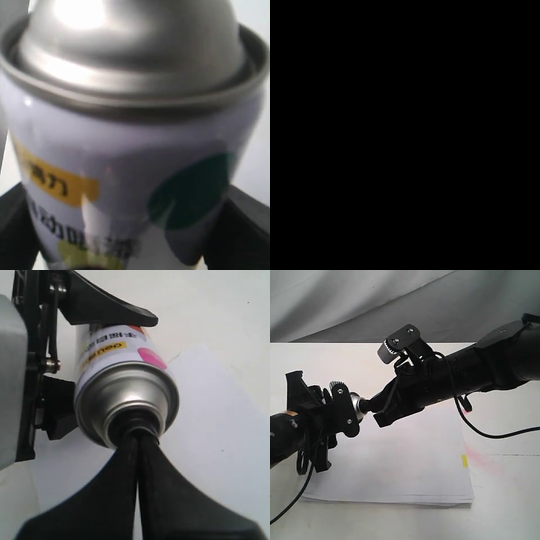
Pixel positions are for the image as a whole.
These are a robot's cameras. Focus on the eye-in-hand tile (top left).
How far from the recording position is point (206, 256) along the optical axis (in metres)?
0.10

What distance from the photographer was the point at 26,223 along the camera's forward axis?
0.09 metres

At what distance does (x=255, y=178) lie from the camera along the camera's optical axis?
169 millimetres

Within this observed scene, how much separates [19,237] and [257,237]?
0.07 meters

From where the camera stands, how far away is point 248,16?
17.5 centimetres

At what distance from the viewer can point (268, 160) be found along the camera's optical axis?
6.46 inches

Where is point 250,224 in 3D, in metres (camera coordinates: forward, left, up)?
(0.077, -0.030, -0.023)

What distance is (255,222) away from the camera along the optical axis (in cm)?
7.7

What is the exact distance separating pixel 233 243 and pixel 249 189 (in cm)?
9.5

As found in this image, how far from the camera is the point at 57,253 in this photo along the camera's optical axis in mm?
82

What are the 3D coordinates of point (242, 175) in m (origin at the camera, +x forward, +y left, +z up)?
(0.175, -0.065, -0.025)

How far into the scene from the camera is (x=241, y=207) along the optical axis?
84 mm

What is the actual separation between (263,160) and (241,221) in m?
0.10
